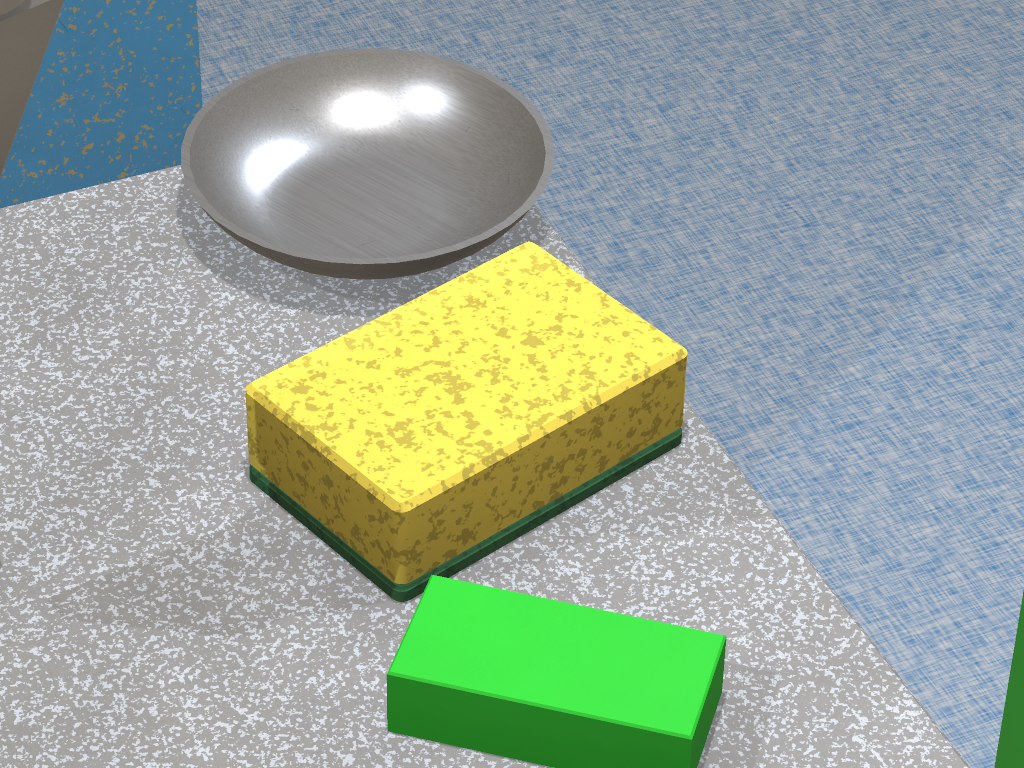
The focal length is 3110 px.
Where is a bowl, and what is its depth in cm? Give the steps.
Pixel: (367, 161)
Edges: (181, 164), (552, 164)
Size in pixels = 552 - 181 = 371 px
Actual size: about 12.2 cm
Distance = focal length * actual size / size in pixels = 3110 * 12.2 / 371 = 102.3 cm
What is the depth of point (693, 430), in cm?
96.4
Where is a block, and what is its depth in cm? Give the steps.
Pixel: (553, 680)
Edges: (397, 651), (713, 716)
Size in pixels = sqrt((713 - 397)^2 + (716 - 651)^2) = 323 px
Actual size: about 8.9 cm
Distance = focal length * actual size / size in pixels = 3110 * 8.9 / 323 = 85.7 cm
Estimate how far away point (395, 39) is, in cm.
269.8
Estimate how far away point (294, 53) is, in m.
2.679
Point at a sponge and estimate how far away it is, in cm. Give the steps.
Pixel: (465, 418)
Edges: (291, 513), (637, 315)
Size in pixels = sqrt((637 - 291)^2 + (513 - 315)^2) = 399 px
Actual size: about 12.2 cm
Distance = focal length * actual size / size in pixels = 3110 * 12.2 / 399 = 95.1 cm
